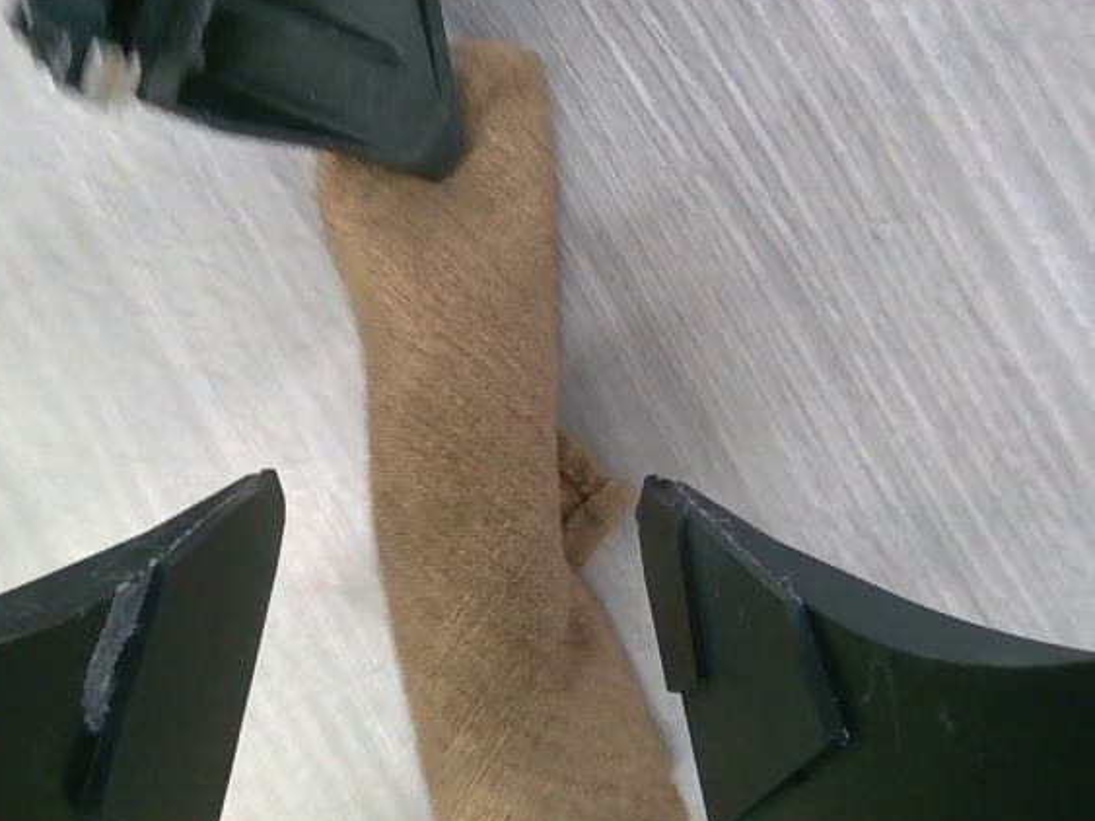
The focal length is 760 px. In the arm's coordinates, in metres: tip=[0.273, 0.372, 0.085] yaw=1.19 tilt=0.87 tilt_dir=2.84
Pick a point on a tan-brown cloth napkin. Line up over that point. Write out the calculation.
Tan-brown cloth napkin: at (543, 759)
Where the gripper would land: (473, 488)
Error right in the picture ~ 0.016 m
Error up in the picture ~ -0.061 m
Picture right, in the arm's axes = (cos(yaw), sin(yaw)) = (cos(1.19), sin(1.19)) = (0.372, 0.928)
Picture up, in the arm's axes = (-sin(yaw), cos(yaw)) = (-0.928, 0.372)
Move = error right * picture right + error up * picture up = 0.016 * (0.372, 0.928) + (-0.061) * (-0.928, 0.372) = (0.063, -0.008) m
New position = tip + move = (0.273, 0.372) + (0.063, -0.008) = (0.336, 0.364) m
Length of the move = sqrt(0.063**2 + (-0.008)**2) = 0.064 m
Already lined up (within 0.02 m)? 0.064 >= 0.02, so no
